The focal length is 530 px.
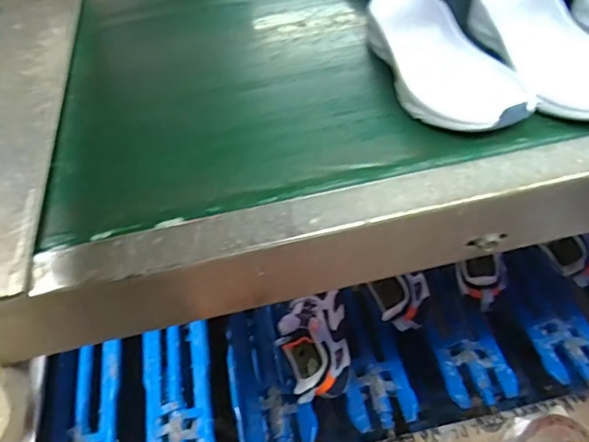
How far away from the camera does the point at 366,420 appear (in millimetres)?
695

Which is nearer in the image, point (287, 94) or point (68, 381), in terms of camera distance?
point (287, 94)

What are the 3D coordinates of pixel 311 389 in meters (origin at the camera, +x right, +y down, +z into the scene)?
(0.022, 0.219, 0.675)

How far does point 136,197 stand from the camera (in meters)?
0.432

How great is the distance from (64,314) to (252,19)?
385 millimetres

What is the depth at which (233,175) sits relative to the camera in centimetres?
44.0

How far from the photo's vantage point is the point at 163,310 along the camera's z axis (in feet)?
1.318

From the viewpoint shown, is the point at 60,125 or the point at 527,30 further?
the point at 527,30

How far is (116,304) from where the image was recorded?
15.37 inches

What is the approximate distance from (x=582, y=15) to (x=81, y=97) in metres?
0.483

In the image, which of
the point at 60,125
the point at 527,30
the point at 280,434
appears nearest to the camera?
the point at 60,125

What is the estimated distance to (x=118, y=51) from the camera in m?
0.579

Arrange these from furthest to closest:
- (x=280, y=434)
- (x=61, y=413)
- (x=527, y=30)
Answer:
1. (x=61, y=413)
2. (x=280, y=434)
3. (x=527, y=30)

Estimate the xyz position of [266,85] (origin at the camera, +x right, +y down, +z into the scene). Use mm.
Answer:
(-26, -128, 513)

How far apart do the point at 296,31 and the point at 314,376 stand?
1.381ft

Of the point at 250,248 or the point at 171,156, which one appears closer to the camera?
the point at 250,248

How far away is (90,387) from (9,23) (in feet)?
1.655

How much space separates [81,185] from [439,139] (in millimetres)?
296

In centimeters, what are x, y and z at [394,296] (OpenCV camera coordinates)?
(14.5, 11.0, 75.3)

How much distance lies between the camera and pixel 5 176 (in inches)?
17.64

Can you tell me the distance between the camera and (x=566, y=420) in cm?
56.7

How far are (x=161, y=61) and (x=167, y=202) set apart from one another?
8.12 inches

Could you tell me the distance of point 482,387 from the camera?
2.282ft
